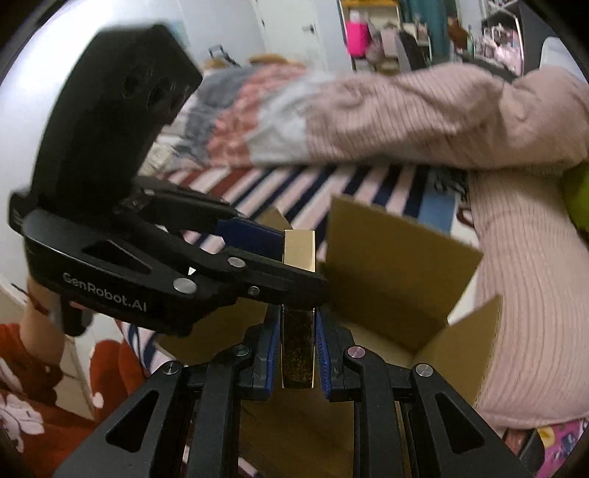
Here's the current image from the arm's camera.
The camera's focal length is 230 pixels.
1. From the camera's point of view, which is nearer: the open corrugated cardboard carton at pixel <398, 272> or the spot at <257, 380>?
The spot at <257, 380> is in front.
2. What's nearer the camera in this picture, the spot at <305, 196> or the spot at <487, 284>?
It looks like the spot at <487, 284> is nearer.
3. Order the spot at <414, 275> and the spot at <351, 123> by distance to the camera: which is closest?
It's the spot at <414, 275>.
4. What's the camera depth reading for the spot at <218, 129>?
55.3cm.
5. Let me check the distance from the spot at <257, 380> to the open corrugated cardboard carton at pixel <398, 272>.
About 14.5cm.
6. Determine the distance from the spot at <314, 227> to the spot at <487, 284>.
Just about 30.0cm.
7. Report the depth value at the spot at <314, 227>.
About 39.6cm from the camera.
